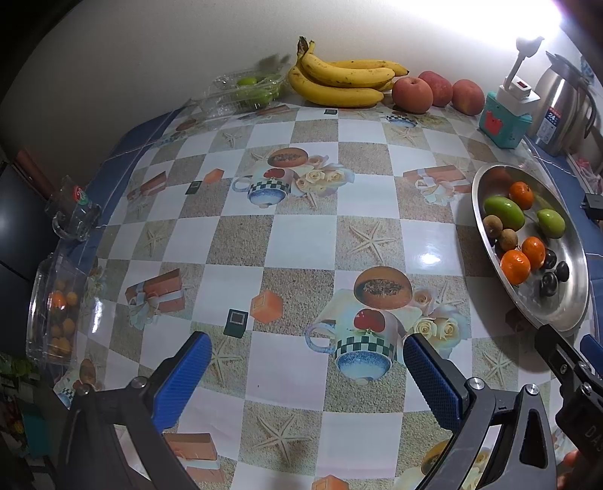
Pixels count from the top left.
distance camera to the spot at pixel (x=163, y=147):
35cm
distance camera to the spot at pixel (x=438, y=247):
21cm
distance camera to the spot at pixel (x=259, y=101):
34cm
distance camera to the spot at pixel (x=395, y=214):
23cm
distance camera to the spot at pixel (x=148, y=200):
29cm
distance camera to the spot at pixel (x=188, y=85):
40cm
